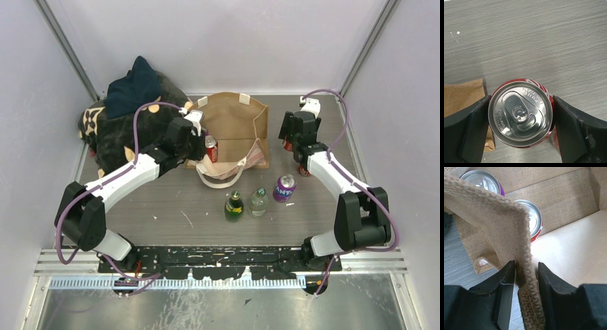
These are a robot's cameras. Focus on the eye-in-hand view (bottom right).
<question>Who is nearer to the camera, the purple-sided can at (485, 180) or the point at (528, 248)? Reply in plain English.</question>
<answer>The point at (528, 248), by the look of it.</answer>
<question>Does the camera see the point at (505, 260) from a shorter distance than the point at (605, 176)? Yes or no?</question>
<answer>Yes</answer>
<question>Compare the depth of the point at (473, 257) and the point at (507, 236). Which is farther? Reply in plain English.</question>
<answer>Farther: the point at (473, 257)</answer>
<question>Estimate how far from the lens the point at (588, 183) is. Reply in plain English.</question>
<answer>The point at (588, 183) sits about 31.6 centimetres away.</answer>
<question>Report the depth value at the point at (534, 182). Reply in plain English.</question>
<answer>I'd say 28.9 centimetres.</answer>
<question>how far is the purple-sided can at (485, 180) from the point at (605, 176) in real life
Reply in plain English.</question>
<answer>approx 22.8 centimetres</answer>
